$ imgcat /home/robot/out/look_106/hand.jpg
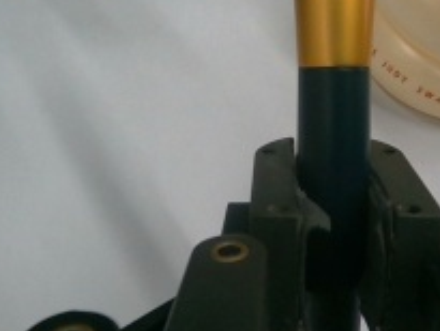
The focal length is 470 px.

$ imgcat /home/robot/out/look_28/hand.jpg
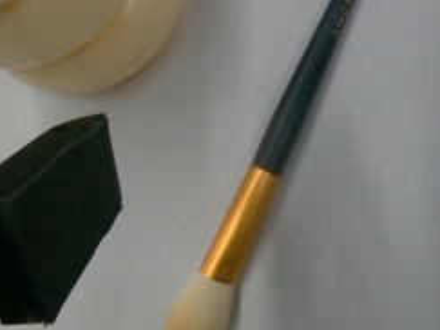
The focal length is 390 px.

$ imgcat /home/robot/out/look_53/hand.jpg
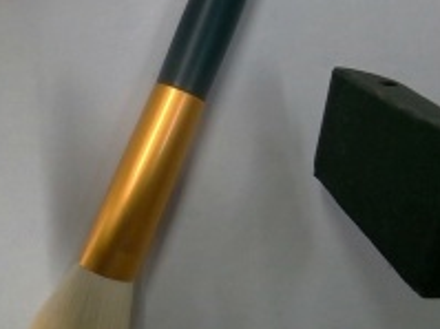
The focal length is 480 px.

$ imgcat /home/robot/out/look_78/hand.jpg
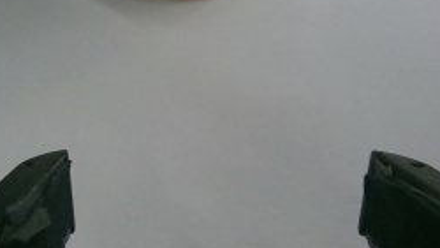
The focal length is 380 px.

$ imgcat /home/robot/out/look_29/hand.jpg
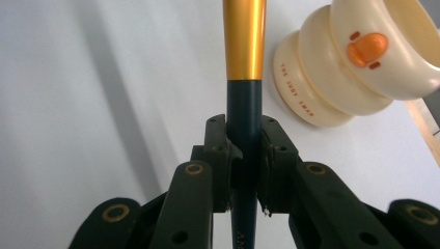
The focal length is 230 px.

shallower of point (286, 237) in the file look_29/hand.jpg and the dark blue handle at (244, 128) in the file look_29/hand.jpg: The dark blue handle at (244, 128) in the file look_29/hand.jpg.
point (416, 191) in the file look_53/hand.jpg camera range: 8.3 cm.
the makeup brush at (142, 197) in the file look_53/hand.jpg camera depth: 11.1 cm.
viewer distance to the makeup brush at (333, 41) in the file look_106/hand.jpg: 6.7 cm.
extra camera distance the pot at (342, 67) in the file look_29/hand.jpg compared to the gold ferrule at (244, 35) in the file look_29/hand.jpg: 9.2 cm.
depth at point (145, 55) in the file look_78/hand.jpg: 24.3 cm.
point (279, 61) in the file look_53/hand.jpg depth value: 12.1 cm.
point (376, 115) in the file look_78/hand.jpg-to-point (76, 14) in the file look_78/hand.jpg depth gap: 5.9 cm.
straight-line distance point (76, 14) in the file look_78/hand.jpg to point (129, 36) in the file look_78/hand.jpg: 4.9 cm.
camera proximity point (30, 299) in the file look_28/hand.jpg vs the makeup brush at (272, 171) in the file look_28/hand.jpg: Point (30, 299) in the file look_28/hand.jpg.
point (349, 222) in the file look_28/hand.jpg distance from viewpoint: 14.6 cm.
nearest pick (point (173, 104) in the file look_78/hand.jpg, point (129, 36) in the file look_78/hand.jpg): Point (173, 104) in the file look_78/hand.jpg.
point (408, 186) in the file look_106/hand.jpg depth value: 7.3 cm.
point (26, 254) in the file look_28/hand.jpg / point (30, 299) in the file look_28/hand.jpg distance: 0.9 cm.
